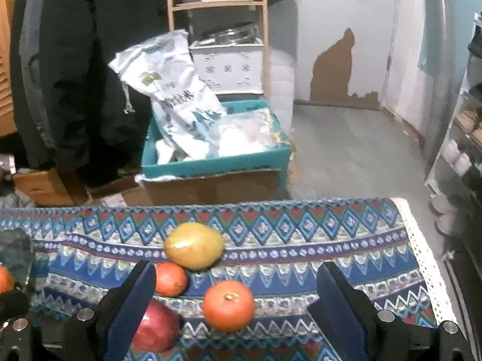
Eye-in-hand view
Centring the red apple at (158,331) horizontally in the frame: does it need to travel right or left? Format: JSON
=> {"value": "right"}
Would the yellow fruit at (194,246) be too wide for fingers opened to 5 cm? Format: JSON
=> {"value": true}
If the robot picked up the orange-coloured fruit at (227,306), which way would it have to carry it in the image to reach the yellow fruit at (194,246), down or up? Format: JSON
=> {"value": "up"}
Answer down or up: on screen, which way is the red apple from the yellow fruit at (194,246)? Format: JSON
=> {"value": "down"}
